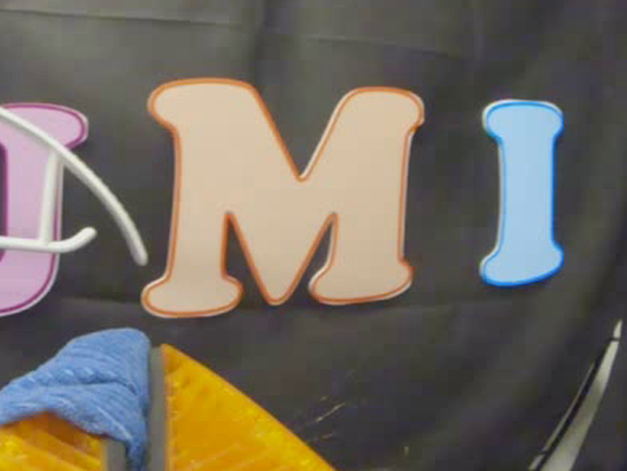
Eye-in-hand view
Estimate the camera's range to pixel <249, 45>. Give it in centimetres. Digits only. 57.4
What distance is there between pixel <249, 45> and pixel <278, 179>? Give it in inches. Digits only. 7.2
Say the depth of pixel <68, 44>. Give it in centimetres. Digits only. 49.5
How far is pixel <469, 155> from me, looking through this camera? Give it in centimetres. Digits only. 69.7
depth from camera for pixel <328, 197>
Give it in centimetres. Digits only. 61.6
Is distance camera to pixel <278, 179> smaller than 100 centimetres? yes
